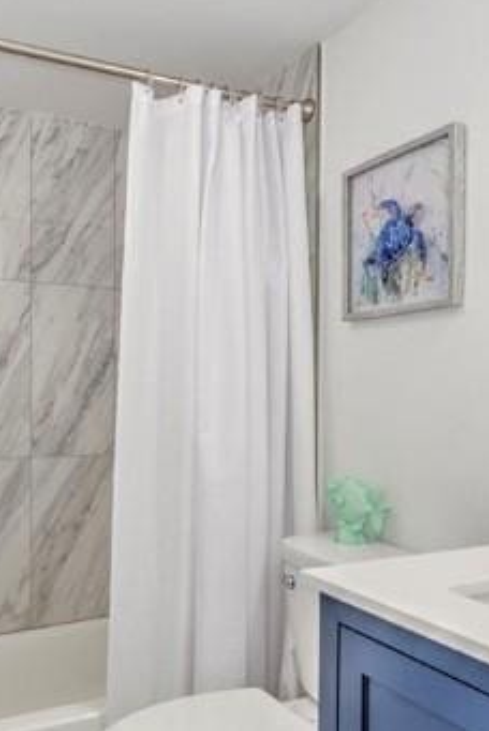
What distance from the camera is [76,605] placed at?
2.63m

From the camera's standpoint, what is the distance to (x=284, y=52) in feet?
7.61

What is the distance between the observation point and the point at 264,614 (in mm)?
1987

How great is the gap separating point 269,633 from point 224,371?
2.47 ft

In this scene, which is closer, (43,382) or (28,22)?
(28,22)

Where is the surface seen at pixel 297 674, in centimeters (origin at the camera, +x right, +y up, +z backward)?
(13, -79, -178)

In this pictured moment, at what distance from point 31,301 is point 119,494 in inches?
41.1

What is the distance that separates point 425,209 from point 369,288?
26 centimetres

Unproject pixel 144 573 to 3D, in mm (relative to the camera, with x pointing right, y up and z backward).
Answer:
(-266, -558, -1873)

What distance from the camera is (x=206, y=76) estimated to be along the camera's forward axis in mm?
2487

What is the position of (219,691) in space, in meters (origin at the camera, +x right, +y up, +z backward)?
(-0.06, -0.84, -1.78)

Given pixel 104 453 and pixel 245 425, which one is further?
pixel 104 453

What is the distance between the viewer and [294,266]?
2.11 metres

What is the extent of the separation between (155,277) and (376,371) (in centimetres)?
64

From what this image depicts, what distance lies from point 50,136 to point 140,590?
1703mm

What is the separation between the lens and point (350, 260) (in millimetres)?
2081

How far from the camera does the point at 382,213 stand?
6.45 feet

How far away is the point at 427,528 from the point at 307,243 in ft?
2.92

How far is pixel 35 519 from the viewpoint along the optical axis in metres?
2.59

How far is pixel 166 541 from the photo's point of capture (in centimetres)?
194

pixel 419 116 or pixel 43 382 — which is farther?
pixel 43 382
